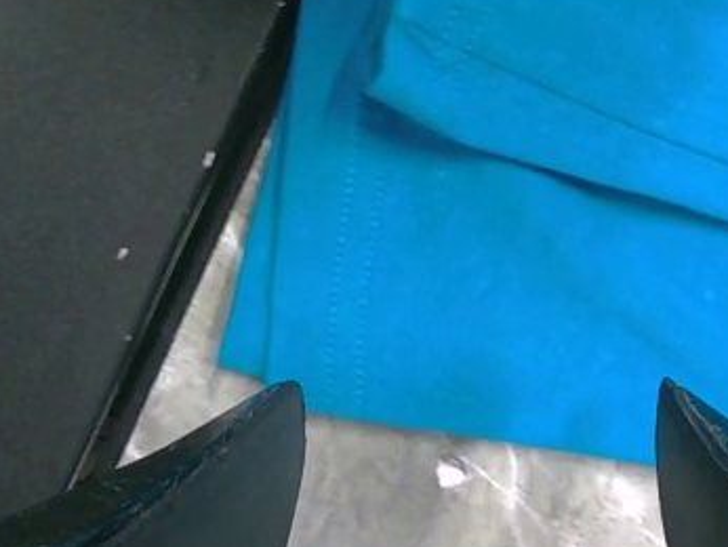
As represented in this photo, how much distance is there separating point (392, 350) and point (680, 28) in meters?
0.10

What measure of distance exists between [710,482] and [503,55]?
0.388 ft

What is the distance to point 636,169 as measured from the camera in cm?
19.6

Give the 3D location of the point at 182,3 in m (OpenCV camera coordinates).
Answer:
(-0.037, -0.056, 0.183)

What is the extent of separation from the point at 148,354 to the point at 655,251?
4.84 inches

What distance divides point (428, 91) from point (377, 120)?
0.044ft

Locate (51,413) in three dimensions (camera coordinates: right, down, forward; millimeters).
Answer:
(-66, 30, 191)

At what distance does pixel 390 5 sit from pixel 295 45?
0.02m

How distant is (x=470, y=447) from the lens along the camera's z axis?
204 mm

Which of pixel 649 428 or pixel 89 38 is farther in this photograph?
pixel 649 428

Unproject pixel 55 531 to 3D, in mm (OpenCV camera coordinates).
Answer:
(-30, 26, 88)

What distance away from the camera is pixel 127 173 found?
0.19 meters

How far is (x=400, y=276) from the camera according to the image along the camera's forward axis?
19.5cm

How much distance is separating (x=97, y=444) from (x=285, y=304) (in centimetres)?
5.1

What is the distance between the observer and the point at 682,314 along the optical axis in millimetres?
204

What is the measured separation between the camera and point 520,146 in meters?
0.19

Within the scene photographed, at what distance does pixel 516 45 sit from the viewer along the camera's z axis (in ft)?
0.62

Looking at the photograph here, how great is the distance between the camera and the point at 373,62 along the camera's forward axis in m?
0.18

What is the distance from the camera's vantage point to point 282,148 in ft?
0.62

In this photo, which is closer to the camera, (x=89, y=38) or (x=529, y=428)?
(x=89, y=38)
